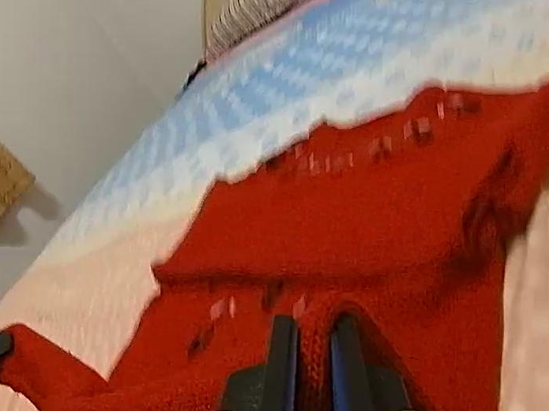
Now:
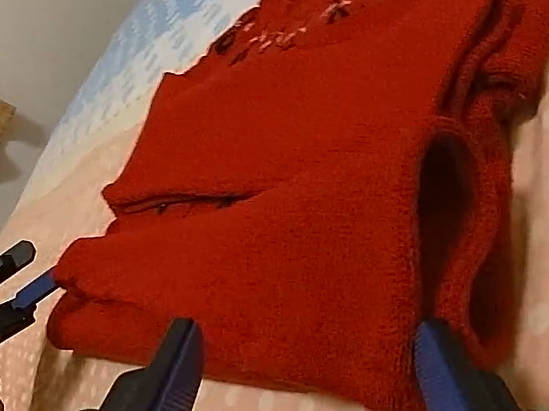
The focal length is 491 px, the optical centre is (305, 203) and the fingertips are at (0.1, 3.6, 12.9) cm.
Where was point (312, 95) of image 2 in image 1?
[359, 212]
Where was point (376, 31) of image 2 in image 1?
[411, 171]
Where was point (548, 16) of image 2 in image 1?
[541, 171]
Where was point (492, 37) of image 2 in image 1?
[498, 185]
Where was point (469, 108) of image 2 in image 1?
[479, 232]
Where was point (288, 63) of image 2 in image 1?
[335, 188]
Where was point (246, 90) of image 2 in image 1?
[296, 204]
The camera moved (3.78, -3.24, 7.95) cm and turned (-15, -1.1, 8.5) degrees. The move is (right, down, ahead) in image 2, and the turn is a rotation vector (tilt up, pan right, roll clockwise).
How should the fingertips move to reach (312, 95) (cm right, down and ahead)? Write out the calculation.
Match in image 1: (359, 212)
Lens distortion: small
Corrected for the turn = (359, 212) rotated by (15, 1.1, -8.5) degrees = (361, 72)
Shift in x = 361 - 312 = 49 px
Pixels from centre = 361 - 305 = 56 px
Depth = (focal length * move right - pixels from centre * move ahead) / shift = (491 * 3.78 - 56 * 7.95) / 49 = (1855.98 - 445.2) / 49 = 1410.78 / 49 = 28.8 cm
Right of the camera = (x - centre x) * depth / focal length = (312 - 305) * 28.8 / 491 = 0.4 cm
Down from the camera = (y - centre y) * depth / focal length = (95 - 203) * 28.8 / 491 = -6.3 cm
Offset = (right, down, depth) - fingertips = (0.4, -6.3, 28.8) - (0.1, 3.6, 12.9) = (0.3, -9.9, 15.9) cm
Between the fingers? no
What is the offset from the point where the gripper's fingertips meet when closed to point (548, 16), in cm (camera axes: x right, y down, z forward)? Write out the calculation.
Match in image 1: (541, 171)
Lens distortion: too large to triangulate
Estimated depth ≈ 18.8 cm
Right of the camera ≈ 10.9 cm
Down from the camera ≈ -8.3 cm
Offset = (right, down, depth) - fingertips = (10.9, -8.3, 18.8) - (0.1, 3.6, 12.9) = (10.8, -11.9, 5.9) cm
Between the fingers? no
